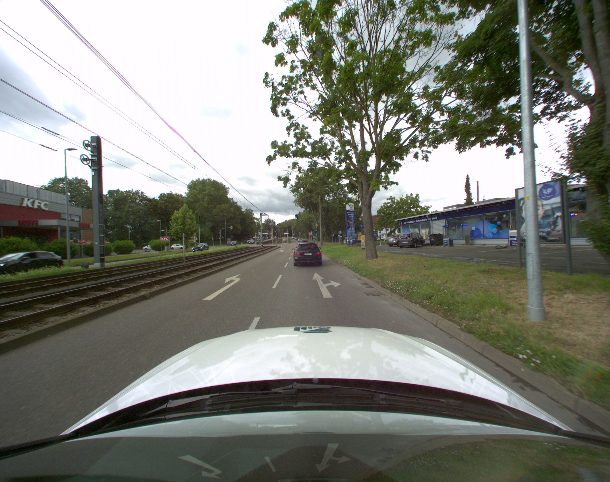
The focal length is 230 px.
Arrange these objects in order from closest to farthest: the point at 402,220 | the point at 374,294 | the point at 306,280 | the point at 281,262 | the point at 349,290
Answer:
the point at 374,294
the point at 349,290
the point at 306,280
the point at 281,262
the point at 402,220

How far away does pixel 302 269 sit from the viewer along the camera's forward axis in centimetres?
1236

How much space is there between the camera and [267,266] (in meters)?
14.2

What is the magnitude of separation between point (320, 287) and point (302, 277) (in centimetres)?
250

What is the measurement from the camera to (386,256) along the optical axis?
1269 centimetres

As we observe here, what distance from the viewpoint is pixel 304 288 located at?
7.46 m

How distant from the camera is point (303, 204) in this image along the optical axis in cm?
4235

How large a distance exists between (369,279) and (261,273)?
5252 mm

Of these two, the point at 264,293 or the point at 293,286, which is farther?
the point at 293,286

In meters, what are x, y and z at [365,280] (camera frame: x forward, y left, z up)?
(8.40, -2.06, -1.48)

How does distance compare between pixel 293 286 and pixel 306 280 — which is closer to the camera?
pixel 293 286

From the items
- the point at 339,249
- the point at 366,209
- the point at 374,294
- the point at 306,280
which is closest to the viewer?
the point at 374,294

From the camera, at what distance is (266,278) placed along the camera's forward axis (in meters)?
9.74

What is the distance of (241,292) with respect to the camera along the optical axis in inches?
273

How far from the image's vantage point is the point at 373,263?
38.1 ft

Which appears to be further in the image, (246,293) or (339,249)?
(339,249)

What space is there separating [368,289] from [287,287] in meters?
2.61

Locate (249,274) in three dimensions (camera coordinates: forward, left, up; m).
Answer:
(10.50, 2.73, -1.59)

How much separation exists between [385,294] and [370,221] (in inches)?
280

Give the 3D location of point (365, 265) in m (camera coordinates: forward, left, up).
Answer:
(10.96, -2.71, -1.22)

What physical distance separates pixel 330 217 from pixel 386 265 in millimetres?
37972

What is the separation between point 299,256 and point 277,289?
18.8 feet

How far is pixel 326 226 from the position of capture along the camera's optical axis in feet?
158
